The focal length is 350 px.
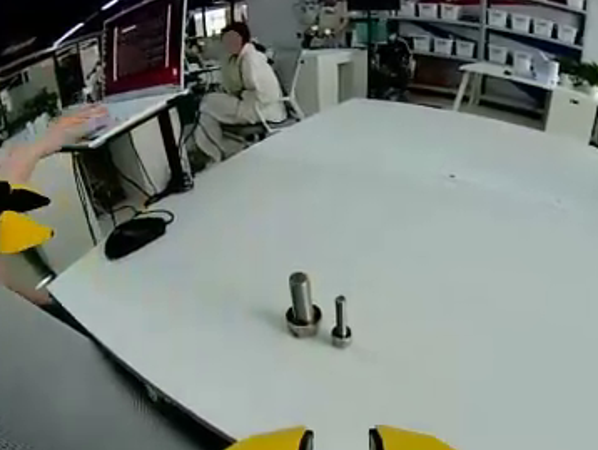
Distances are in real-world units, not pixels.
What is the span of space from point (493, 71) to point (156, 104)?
3.005 m

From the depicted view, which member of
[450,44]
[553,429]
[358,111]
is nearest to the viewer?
[553,429]

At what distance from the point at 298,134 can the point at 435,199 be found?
0.481m

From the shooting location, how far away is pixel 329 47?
15.074 feet

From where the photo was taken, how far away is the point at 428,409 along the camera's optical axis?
259mm

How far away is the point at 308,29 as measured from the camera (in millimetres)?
4746

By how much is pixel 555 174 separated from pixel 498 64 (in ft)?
15.698

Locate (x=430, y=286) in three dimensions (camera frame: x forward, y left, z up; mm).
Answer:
(393, -155, -71)

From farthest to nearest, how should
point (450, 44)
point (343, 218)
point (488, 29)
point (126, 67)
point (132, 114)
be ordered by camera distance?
point (450, 44)
point (488, 29)
point (126, 67)
point (132, 114)
point (343, 218)

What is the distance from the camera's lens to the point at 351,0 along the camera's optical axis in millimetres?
3675

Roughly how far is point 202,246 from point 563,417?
504mm

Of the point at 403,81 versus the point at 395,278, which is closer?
the point at 395,278

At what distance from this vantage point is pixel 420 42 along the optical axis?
4.831 meters

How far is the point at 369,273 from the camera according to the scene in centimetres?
42.4

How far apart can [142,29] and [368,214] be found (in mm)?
723

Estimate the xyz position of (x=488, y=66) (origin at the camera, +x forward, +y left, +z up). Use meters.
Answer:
(2.930, -1.831, 1.670)

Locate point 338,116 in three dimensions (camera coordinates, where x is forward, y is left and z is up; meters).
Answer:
(1.077, -0.119, 0.345)

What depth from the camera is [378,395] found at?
280 mm

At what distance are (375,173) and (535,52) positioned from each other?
5.029 meters

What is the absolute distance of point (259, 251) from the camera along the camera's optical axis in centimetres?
48.6

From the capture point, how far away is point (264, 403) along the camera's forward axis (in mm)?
285

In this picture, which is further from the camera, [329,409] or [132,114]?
[132,114]
